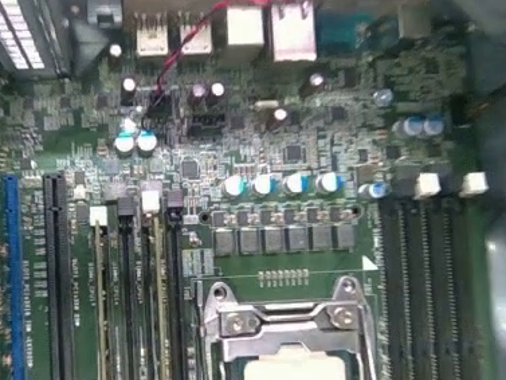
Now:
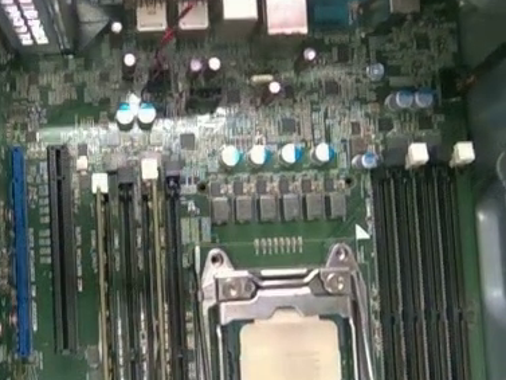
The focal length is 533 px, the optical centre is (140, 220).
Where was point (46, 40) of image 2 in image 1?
[41, 65]
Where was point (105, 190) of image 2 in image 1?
[104, 222]
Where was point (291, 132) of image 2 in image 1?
[297, 159]
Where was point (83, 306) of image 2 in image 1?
[81, 342]
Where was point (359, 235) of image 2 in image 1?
[366, 267]
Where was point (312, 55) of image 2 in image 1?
[318, 81]
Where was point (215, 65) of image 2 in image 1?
[218, 90]
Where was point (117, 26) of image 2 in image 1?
[116, 49]
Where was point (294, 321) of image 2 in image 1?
[300, 357]
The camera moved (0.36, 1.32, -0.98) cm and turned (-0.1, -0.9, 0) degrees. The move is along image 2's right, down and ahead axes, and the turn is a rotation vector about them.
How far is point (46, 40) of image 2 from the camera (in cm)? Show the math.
Match in image 1: (41, 65)
Lens distortion: small
With the camera's turn undone = (41, 65) rotated by (0.1, 0.9, 0) degrees = (50, 64)
Shift in y = 64 − 40 = 24 px
Pixels from centre = 64 − 220 = -156 px
Depth = (focal length × move down − pixels from centre × move ahead) ÷ shift = (533 × 1.32 − (-156) × (-0.98)) ÷ 24 = (703.56 − 152.88) ÷ 24 = 550.68 ÷ 24 = 22.9 cm
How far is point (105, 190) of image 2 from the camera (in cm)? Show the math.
Match in image 1: (104, 222)
Lens distortion: small
With the camera's turn undone = (104, 222) rotated by (0.1, 0.9, 0) degrees = (112, 221)
Shift in y = 221 − 190 = 31 px
Pixels from centre = 221 − 220 = 1 px
Depth = (focal length × move down − pixels from centre × move ahead) ÷ shift = (533 × 1.32 − 1 × (-0.98)) ÷ 31 = (703.56 − (-0.98)) ÷ 31 = 704.54 ÷ 31 = 22.7 cm
